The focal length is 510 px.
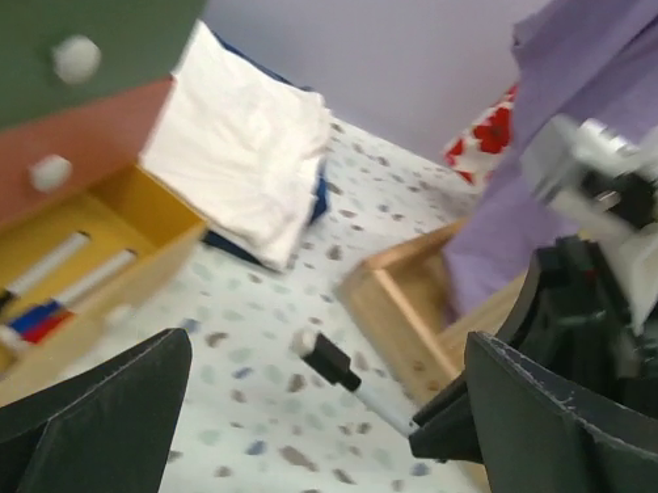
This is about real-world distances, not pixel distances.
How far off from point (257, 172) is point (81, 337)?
23.8 centimetres

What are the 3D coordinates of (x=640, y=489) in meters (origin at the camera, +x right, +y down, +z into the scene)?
(0.038, 0.030, 0.059)

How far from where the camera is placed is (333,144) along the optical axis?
664 mm

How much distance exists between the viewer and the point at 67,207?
394 mm

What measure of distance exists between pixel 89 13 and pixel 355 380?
0.199 meters

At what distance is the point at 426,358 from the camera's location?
0.443 metres

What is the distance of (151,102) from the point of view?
321 mm

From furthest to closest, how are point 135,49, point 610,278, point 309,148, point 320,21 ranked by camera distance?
point 320,21 > point 309,148 > point 135,49 > point 610,278

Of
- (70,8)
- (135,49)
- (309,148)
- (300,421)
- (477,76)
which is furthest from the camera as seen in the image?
(477,76)

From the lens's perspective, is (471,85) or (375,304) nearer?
(375,304)

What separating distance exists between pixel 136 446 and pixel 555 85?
1.381 ft

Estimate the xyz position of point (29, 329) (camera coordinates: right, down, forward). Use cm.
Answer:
(-18.0, 5.0, 31.3)

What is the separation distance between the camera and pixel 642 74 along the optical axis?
40.2 cm

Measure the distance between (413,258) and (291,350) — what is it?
0.178 m

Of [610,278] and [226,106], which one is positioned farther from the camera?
[226,106]

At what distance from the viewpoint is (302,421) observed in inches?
15.46

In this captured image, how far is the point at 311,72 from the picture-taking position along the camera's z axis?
68.3 cm

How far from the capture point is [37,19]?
203 millimetres

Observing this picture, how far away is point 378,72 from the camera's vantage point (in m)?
0.688

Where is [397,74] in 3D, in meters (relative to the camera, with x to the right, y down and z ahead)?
(0.094, -0.233, 0.692)

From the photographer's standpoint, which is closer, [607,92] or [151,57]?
[151,57]

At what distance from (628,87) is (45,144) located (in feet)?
1.390

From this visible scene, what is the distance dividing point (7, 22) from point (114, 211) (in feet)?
0.758
